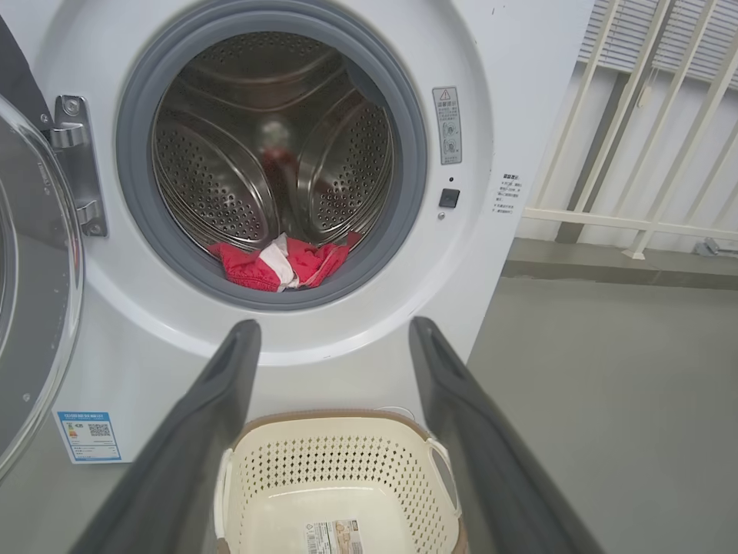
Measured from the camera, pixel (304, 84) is 65.3 cm away.
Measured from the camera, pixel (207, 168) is 74.0 cm away.
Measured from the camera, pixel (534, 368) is 100.6 cm away.
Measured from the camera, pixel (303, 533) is 52.1 cm away.
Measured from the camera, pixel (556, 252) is 163.5 cm away.
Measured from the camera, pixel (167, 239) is 41.6 cm away.
